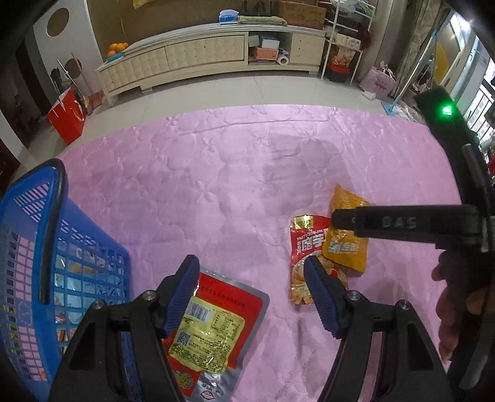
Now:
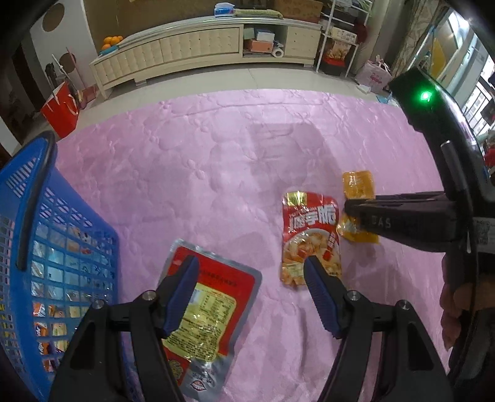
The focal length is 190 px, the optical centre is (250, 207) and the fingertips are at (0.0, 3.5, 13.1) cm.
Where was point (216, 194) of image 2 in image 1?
[225, 217]
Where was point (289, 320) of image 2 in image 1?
[295, 336]
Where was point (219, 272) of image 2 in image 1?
[229, 293]
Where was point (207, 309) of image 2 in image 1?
[217, 327]
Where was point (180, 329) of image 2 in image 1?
[191, 344]
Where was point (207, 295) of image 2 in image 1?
[217, 315]
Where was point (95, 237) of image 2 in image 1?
[105, 256]
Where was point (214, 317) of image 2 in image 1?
[224, 334]
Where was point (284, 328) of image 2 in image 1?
[289, 344]
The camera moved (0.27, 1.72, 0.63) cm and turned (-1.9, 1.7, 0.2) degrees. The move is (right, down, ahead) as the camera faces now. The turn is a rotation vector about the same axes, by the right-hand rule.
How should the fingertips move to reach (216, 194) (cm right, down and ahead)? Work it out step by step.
Same point in image 1: (225, 217)
Lens distortion: small
Corrected for the turn = (225, 217) rotated by (1.9, -1.7, -0.2) degrees = (219, 211)
Parallax in y = 211 - 194 = 17 px
Pixels from centre = 211 - 207 = 4 px
Depth = (focal length × move down - pixels from centre × move ahead) / parallax = (190 × 1.72 - 4 × 0.63) / 17 = (326.8 - 2.52) / 17 = 324.28 / 17 = 19.1 cm
Right of the camera = (x - centre x) × depth / focal length = (216 - 250) × 19.1 / 190 = -3.4 cm
Down from the camera = (y - centre y) × depth / focal length = (194 - 207) × 19.1 / 190 = -1.3 cm
Offset = (right, down, depth) - fingertips = (-3.4, -1.3, 19.1) - (0.0, 3.5, 13.1) = (-3.4, -4.8, 6.0) cm
Between the fingers? no
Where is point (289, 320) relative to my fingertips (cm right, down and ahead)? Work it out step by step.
Same point in image 1: (295, 336)
Lens distortion: too large to triangulate
Depth by eye ≈ 14.4 cm
Right of the camera ≈ 3.5 cm
Down from the camera ≈ 10.0 cm
Offset = (right, down, depth) - fingertips = (3.5, 10.0, 14.4) - (0.0, 3.5, 13.1) = (3.5, 6.5, 1.3) cm
Between the fingers? no
